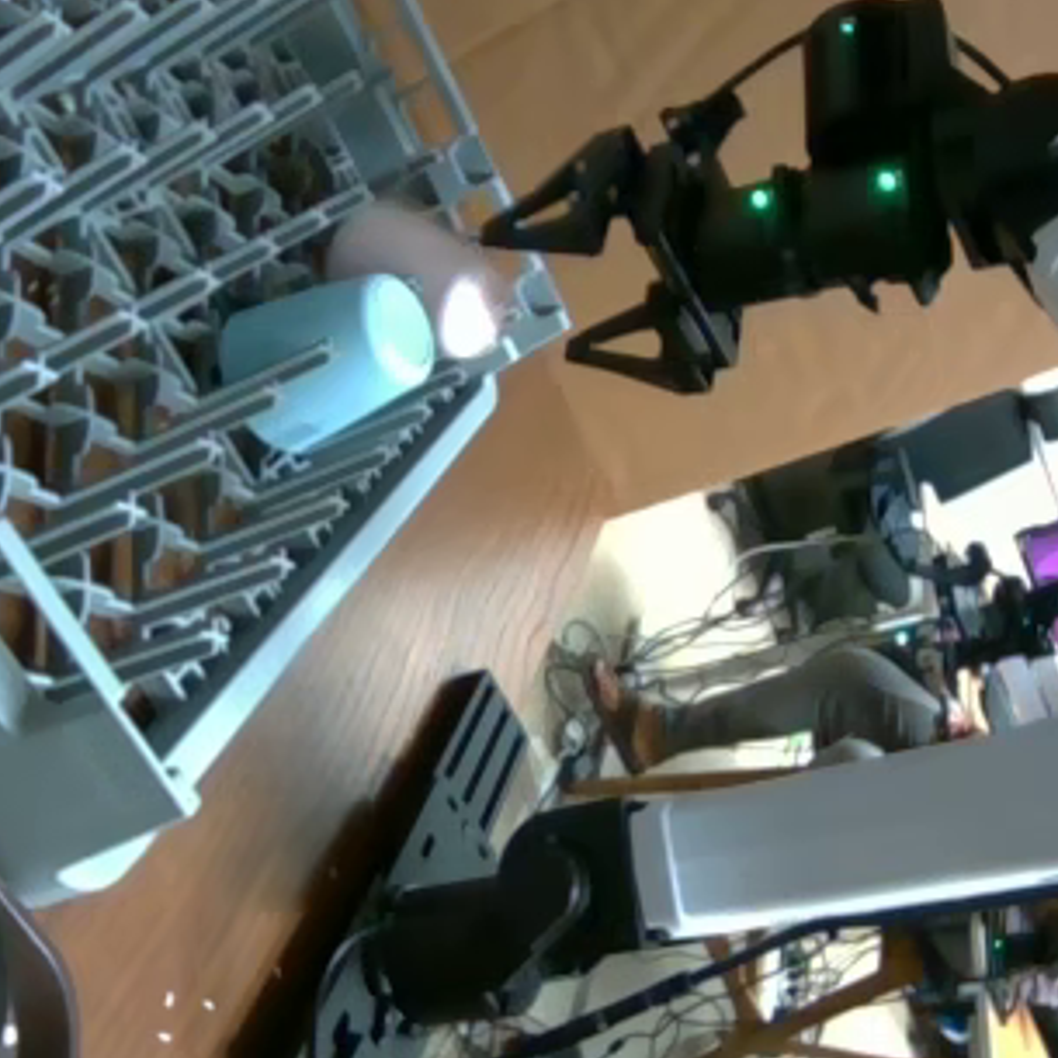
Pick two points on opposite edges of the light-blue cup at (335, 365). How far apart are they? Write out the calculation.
Real span ≈ 6.4 cm
Edges: (296, 296), (363, 413)
Span in pixels = √((363 - 296)² + (413 - 296)²) = 135 px
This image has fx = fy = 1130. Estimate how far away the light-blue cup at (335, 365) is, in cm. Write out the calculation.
Distance from the camera = focal length × real span / span in pixels = 1130 × 6.4 / 135 = 53.6 cm
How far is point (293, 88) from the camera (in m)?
0.667
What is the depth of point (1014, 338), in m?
0.875
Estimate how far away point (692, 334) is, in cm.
55.0
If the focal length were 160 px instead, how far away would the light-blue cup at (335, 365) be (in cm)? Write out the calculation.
Distance from the camera = focal length × real span / span in pixels = 160 × 6.4 / 135 = 7.6 cm
